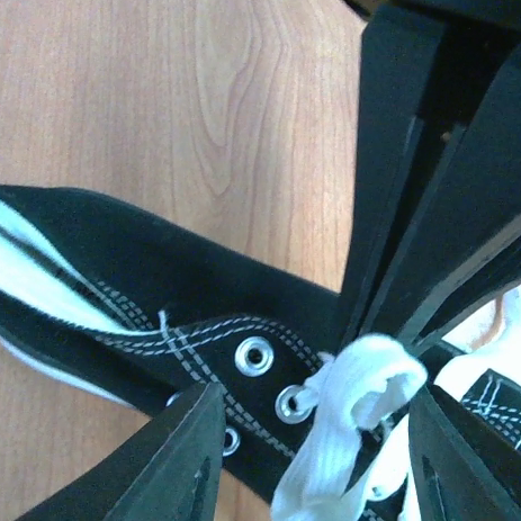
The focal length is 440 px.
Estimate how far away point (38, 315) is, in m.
0.131
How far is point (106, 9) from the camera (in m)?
0.224
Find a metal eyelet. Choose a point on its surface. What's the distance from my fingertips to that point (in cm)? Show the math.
Where the fingertips would meet: at (317, 411), depth ≈ 9.5 cm
Metal eyelet: at (254, 352), depth ≈ 12.1 cm
Ahead = object depth - fingertip depth = 12.1 - 9.5 = 2.6 cm
Right of the fingertips ≈ -1.7 cm
Down from the fingertips ≈ -0.7 cm
Straight-line distance = √(ahead² + right² + down²) = √(2.6² + (-1.7)² + (-0.7)²) = 3.2 cm
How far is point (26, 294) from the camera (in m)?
0.118
